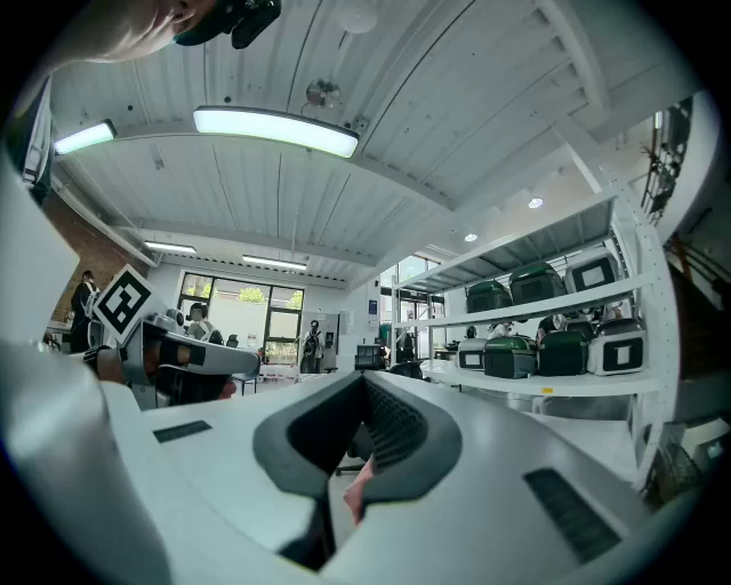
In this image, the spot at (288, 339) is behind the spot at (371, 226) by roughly 178 centimeters.
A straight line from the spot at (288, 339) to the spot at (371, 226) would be 359 centimeters long.
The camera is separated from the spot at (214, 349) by 14 centimeters.
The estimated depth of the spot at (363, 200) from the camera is 196 centimeters.
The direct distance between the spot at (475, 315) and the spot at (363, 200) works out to 175 centimeters.
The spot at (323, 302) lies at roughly 462 centimeters from the camera.
